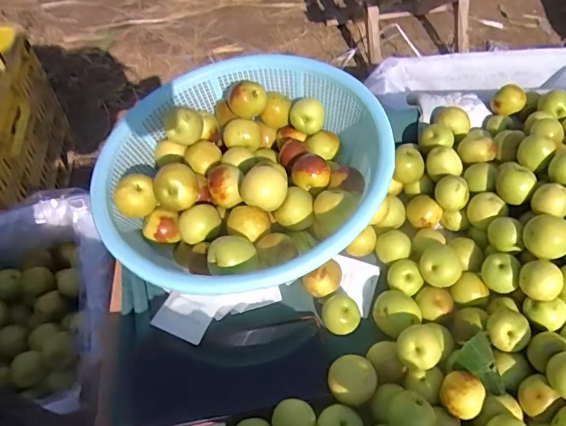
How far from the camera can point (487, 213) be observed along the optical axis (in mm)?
455

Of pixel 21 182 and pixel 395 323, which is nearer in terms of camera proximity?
pixel 395 323

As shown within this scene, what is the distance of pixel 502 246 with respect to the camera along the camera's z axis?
0.435 metres

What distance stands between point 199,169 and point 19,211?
34.2 centimetres

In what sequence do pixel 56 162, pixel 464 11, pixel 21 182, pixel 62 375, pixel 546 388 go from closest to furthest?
1. pixel 546 388
2. pixel 62 375
3. pixel 21 182
4. pixel 56 162
5. pixel 464 11

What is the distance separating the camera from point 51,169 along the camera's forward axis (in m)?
0.915

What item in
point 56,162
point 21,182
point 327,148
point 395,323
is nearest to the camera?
point 395,323

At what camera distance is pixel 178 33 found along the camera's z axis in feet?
3.750

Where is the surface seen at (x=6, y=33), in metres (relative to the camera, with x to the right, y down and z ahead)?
(-0.438, -0.286, 0.762)

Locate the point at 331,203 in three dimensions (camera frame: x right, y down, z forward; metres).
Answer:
(0.042, -0.008, 0.404)

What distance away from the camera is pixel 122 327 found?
1.521 ft

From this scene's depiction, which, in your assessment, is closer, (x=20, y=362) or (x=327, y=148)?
(x=327, y=148)

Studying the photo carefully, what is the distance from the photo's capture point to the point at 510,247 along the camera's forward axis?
431 millimetres

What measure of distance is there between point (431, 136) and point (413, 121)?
0.191 ft

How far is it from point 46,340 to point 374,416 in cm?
43.5

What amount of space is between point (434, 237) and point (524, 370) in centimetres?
14.0

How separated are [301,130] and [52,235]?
1.354 feet

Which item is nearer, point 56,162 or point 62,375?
point 62,375

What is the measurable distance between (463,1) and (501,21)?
29.2 centimetres

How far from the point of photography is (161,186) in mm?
401

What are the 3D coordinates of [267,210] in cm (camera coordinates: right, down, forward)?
(-1.3, -0.2, 41.7)

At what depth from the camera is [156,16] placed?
121.8 centimetres

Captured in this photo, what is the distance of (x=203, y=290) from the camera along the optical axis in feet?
1.159
